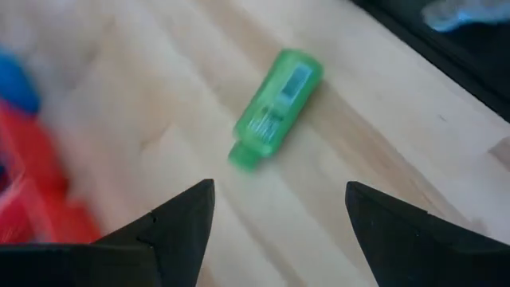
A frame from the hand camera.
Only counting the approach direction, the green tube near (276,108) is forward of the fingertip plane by 0.097 meters.
